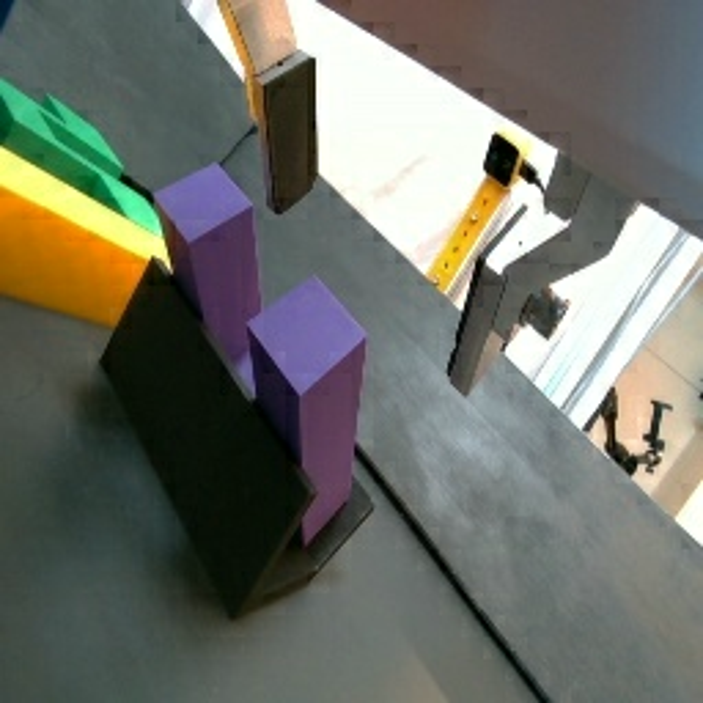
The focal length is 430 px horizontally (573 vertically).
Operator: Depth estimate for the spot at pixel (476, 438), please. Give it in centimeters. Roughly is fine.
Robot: Depth: 42 centimeters.
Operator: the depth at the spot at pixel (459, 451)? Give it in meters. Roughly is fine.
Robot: 0.41 meters or so.
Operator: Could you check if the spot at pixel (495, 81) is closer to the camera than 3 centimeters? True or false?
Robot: False.
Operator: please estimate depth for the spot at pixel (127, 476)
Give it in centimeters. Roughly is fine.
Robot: Around 17 centimeters.
